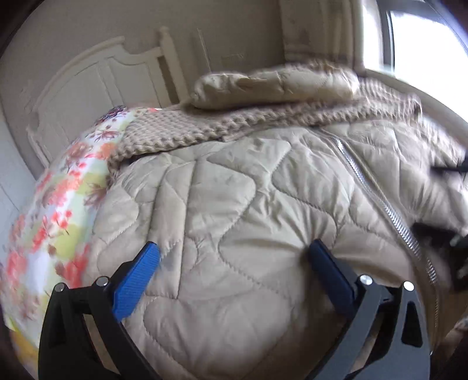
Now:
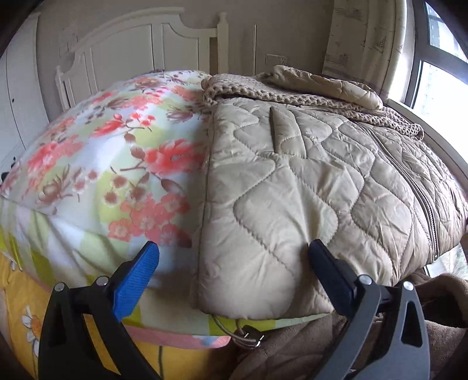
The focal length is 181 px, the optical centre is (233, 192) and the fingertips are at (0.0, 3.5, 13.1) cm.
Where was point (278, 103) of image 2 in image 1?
[187, 147]
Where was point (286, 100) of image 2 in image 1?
[198, 138]
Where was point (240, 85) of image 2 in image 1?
[136, 142]
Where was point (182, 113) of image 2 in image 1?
[100, 191]
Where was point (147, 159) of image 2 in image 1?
[67, 275]
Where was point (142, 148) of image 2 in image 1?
[62, 262]
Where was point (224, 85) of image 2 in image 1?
[118, 150]
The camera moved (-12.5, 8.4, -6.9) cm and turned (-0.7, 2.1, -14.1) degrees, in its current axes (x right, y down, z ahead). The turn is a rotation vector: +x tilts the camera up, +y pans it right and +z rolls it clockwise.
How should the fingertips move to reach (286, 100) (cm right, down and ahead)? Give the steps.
Same point in image 1: (198, 138)
Lens distortion: too large to triangulate
Estimated depth ≈ 27.4 cm
Right of the camera ≈ 9.1 cm
Down from the camera ≈ -15.9 cm
Offset = (right, down, depth) − fingertips = (9.1, -15.9, 27.4) − (0.0, 3.5, 13.1) = (9.1, -19.4, 14.3) cm
Between the fingers? no
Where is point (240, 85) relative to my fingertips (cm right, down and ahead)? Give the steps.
Same point in image 1: (136, 142)
Lens distortion: too large to triangulate
Estimated depth ≈ 27.0 cm
Right of the camera ≈ 1.2 cm
Down from the camera ≈ -18.3 cm
Offset = (right, down, depth) − fingertips = (1.2, -18.3, 27.0) − (0.0, 3.5, 13.1) = (1.2, -21.8, 13.9) cm
Between the fingers? no
